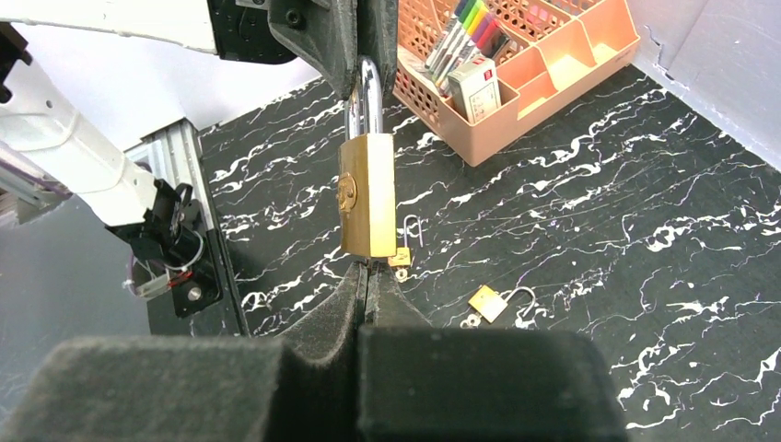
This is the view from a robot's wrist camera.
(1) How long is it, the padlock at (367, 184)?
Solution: 7.0 cm
